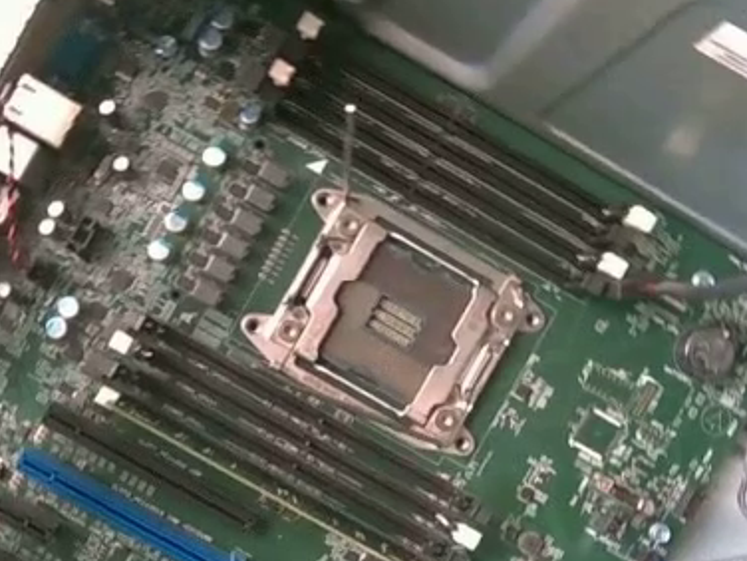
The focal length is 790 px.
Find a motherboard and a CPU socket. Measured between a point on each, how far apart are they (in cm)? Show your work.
Motherboard: pixel (310, 333), depth ≈ 29.9 cm
CPU socket: pixel (396, 325), depth ≈ 30.5 cm
Gap in the image plane ≈ 3.4 cm
Depth gap = 30.5 − 29.9 = 0.6 cm
Straight-line distance = √(gap in the image plane² + depth gap²) = √(3.4² + 0.6²) = 3.5 cm
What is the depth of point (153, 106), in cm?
30.2
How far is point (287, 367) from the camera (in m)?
0.30
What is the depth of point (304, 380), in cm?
30.5
